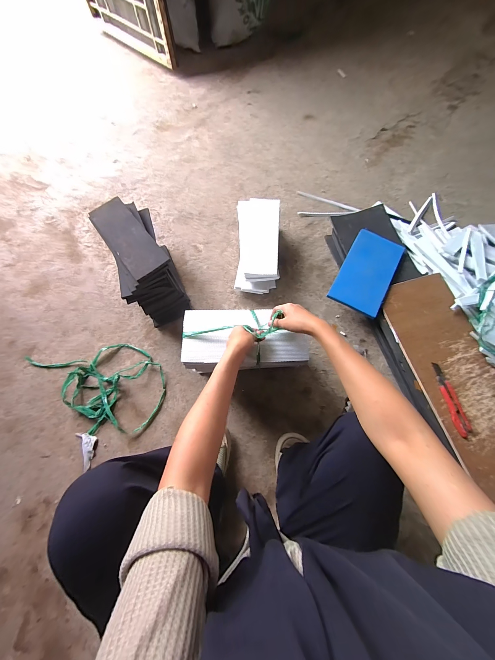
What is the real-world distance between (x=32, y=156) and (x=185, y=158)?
70.5 cm

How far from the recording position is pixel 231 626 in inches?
6.14

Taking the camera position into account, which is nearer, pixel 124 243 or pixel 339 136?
pixel 124 243

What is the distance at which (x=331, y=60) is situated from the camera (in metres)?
1.39

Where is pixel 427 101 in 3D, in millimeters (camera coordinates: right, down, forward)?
(863, -1094, 1149)

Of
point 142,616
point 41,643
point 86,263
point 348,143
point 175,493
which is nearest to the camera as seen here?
point 142,616

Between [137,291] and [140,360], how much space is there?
22.3 cm

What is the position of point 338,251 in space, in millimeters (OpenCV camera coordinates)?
(316, -272, 830)

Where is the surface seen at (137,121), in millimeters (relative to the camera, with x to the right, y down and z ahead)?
(-528, -999, 1149)

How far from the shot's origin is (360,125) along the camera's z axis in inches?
42.75

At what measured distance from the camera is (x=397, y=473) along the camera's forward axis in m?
0.29

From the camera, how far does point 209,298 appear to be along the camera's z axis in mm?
821

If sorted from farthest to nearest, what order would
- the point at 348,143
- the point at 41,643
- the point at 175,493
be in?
the point at 348,143, the point at 41,643, the point at 175,493

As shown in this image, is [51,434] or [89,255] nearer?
[51,434]

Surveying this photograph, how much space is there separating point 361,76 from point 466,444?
5.323 feet

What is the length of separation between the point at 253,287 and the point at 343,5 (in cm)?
224.9

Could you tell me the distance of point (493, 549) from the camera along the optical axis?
0.18 metres

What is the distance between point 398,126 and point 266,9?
1.03 metres

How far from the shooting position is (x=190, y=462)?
280 millimetres

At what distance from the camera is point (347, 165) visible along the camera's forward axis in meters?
1.01

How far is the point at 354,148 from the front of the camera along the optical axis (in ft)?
3.36

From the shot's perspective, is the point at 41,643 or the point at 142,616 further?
the point at 41,643

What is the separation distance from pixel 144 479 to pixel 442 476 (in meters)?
0.34
